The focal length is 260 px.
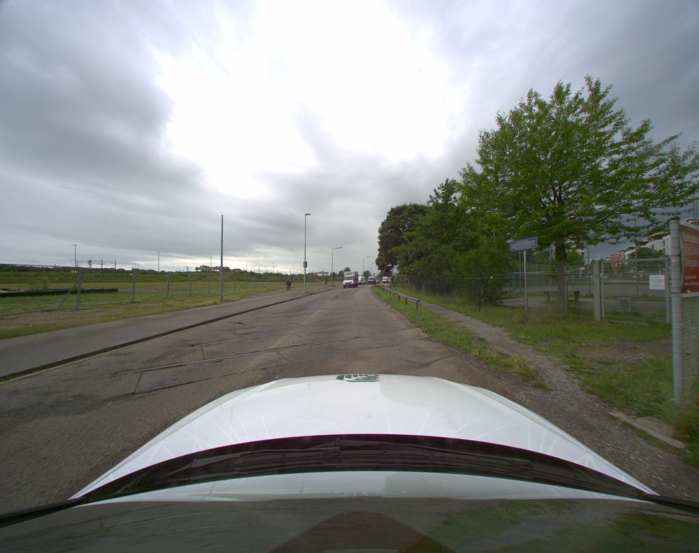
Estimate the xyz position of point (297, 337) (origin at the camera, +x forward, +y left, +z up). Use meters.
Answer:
(6.88, 1.49, -1.61)

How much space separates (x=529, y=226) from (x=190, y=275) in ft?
80.4

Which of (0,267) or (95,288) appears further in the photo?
(95,288)

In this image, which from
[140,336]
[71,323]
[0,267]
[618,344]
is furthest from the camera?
[0,267]

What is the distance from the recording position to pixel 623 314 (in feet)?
33.1

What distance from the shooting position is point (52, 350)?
5.53 m

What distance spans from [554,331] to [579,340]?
755 millimetres

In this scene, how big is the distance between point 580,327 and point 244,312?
41.1 feet

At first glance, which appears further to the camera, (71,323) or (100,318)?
(100,318)

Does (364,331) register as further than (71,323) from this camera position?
No

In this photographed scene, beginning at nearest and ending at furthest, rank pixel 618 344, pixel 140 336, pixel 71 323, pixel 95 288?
pixel 618 344, pixel 140 336, pixel 71 323, pixel 95 288

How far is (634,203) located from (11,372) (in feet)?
57.9

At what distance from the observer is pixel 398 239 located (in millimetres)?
41237

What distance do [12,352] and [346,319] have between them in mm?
8097

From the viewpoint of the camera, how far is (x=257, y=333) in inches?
300

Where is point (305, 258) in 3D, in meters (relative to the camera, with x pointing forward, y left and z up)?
(28.87, 5.34, 1.79)

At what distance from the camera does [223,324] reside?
30.0ft

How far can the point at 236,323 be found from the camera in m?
9.46

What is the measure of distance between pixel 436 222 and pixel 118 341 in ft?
83.8

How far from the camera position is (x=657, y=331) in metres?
6.89

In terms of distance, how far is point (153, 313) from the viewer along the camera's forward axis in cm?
1110

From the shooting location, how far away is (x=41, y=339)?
255 inches

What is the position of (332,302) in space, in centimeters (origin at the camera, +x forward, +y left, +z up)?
(1724, 143, -175)
